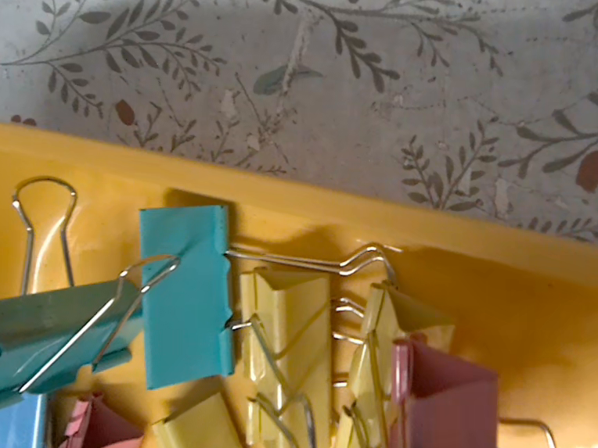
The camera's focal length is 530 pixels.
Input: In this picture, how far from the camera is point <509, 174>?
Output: 143mm.
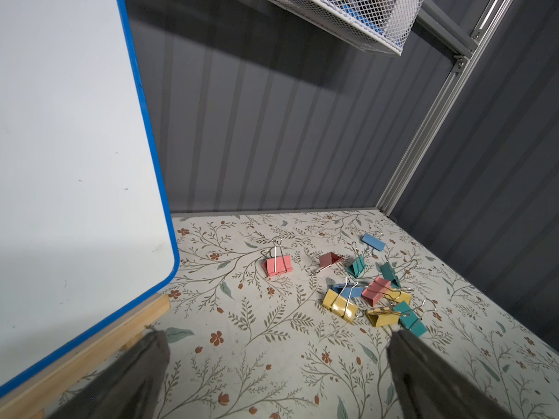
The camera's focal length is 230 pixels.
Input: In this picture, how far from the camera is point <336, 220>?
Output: 623mm.
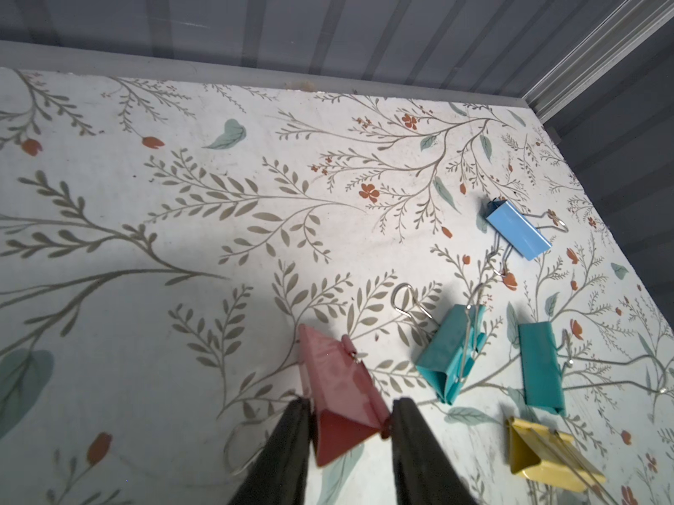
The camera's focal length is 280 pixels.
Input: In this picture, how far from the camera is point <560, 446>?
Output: 157mm.
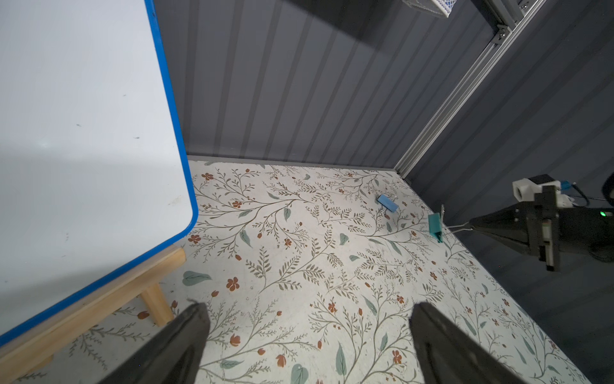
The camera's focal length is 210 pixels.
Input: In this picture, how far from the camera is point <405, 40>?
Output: 464mm.
